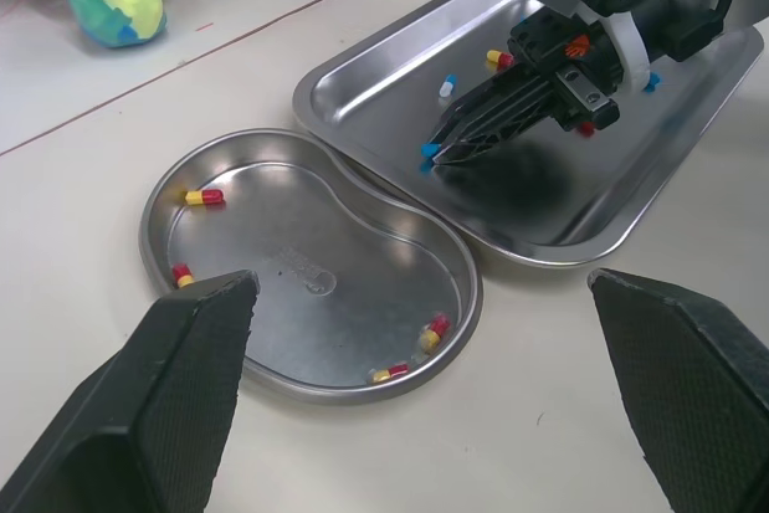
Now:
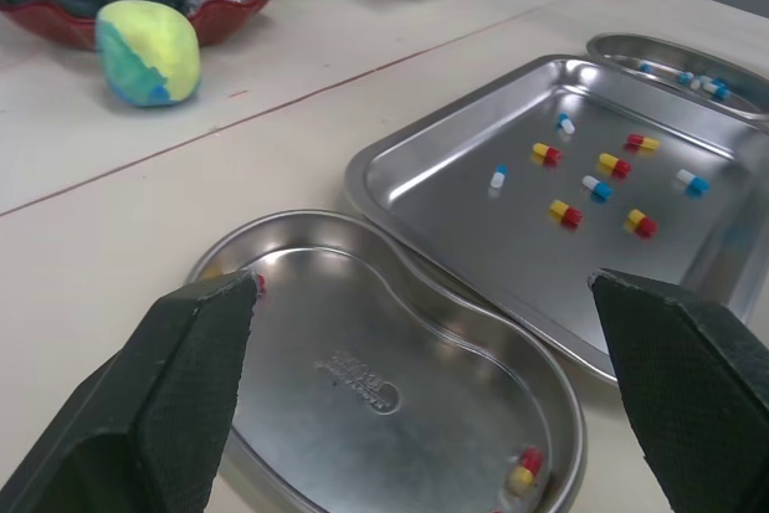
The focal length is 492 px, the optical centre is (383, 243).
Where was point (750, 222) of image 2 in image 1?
[690, 111]
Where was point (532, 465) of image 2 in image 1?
[438, 328]
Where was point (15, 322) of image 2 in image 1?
[17, 240]
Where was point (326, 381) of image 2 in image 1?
[273, 273]
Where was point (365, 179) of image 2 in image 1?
[313, 98]
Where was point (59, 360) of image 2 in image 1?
[53, 267]
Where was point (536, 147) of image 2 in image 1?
[489, 54]
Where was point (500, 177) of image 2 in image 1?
[448, 86]
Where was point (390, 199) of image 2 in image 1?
[337, 115]
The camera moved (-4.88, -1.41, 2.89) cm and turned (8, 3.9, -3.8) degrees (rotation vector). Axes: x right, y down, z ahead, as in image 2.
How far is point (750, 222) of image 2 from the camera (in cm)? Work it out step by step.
In image 1: (690, 111)
Lens distortion: small
With the camera's turn undone = (690, 111) rotated by (-8, -3.9, 3.8) degrees = (644, 204)
Disparity in x = 644 - 750 = -106 px
Pixels from centre = 644 - 383 = 261 px
Depth = (focal length * move right - pixels from centre * move ahead) / disparity = (492 * (-4.88) - 261 * 2.89) / (-106) = (-2400.96 - 754.29) / (-106) = -3155.25 / (-106) = 29.8 cm
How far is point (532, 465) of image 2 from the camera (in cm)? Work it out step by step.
In image 1: (438, 328)
Lens distortion: small
With the camera's turn undone = (438, 328) rotated by (-8, -3.9, 3.8) degrees = (397, 403)
Disparity in x = 397 - 532 = -135 px
Pixels from centre = 397 - 383 = 14 px
Depth = (focal length * move right - pixels from centre * move ahead) / disparity = (492 * (-4.88) - 14 * 2.89) / (-135) = (-2400.96 - 40.46) / (-135) = -2441.42 / (-135) = 18.1 cm
